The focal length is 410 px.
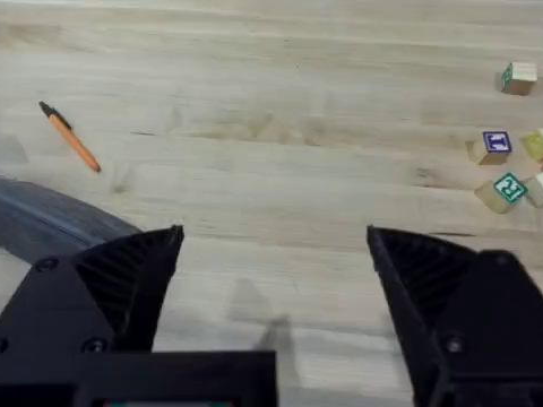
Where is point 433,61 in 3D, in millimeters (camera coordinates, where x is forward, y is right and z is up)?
(576, 227, 199)

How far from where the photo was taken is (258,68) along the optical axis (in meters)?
0.586

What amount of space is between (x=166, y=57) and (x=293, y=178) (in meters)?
0.273

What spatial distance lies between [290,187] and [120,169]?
0.220 metres

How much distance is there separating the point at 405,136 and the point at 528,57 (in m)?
0.223

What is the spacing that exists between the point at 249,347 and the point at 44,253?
0.240 meters

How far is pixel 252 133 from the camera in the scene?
54.3 centimetres

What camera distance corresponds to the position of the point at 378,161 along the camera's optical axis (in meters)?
0.518

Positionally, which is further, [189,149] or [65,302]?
[189,149]

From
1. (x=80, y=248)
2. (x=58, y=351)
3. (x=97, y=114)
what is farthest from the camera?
(x=97, y=114)

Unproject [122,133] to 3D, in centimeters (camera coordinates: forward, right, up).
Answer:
(55.3, -19.9, 9.4)

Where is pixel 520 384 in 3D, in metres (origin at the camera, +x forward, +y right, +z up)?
(0.098, 0.059, -0.043)

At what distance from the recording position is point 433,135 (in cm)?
52.9

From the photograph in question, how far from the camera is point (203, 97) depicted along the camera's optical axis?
57.1 cm

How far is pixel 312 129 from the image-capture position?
54.1cm

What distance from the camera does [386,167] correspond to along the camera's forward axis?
0.513 m

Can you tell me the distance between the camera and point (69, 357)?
0.105m

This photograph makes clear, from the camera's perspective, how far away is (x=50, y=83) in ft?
1.950

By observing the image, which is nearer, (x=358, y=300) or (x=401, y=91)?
(x=358, y=300)

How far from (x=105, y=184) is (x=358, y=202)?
316 mm

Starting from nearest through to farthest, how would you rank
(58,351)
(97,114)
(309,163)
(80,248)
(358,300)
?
(58,351) < (80,248) < (358,300) < (309,163) < (97,114)

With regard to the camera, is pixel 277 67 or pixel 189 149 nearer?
pixel 189 149

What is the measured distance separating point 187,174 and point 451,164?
33.0 cm
